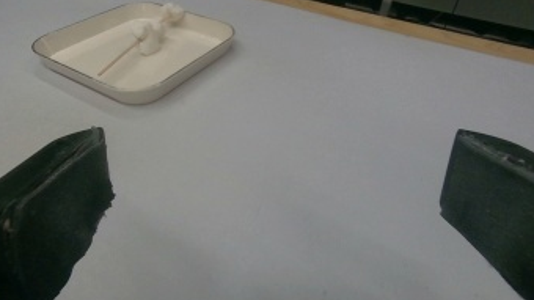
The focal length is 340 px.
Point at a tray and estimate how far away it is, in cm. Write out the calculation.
Pixel: (71, 36)
Opposite edges: (70, 78), (222, 22)
Span in the image = √((222 − 70)² + (78 − 22)²) = 162 px
True span ≈ 15.8 cm
Depth = focal length × true span / span in the image = 340 × 15.8 / 162 = 33.2 cm
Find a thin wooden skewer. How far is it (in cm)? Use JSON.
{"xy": [110, 65], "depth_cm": 31.3}
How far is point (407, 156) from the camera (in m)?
0.23
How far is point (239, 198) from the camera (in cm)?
20.2
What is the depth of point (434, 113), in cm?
27.1
